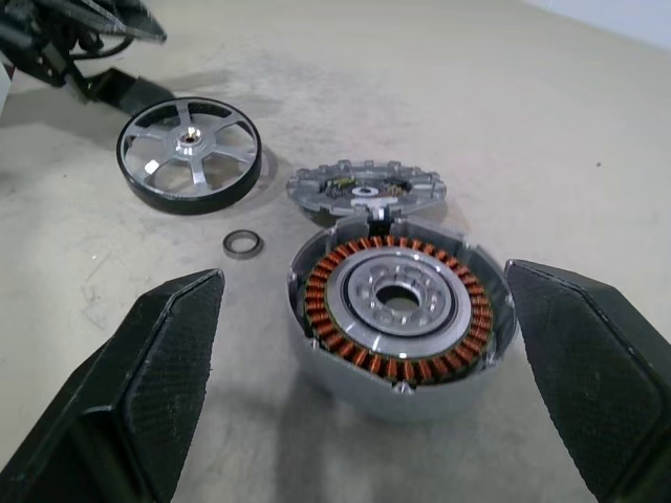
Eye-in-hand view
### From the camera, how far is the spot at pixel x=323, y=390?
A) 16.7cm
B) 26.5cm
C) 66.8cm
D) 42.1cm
A

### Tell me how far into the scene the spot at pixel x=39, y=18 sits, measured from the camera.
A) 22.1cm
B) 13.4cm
A

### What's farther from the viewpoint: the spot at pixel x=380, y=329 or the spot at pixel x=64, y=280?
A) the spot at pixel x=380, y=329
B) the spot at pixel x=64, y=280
B

